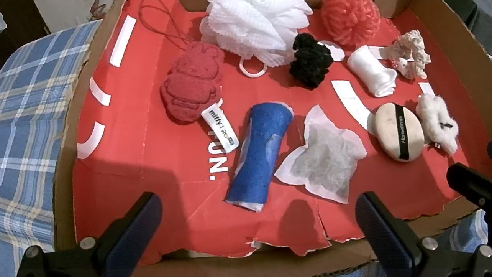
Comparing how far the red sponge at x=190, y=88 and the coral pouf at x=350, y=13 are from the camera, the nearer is the red sponge.
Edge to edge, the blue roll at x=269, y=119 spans 24 mm.
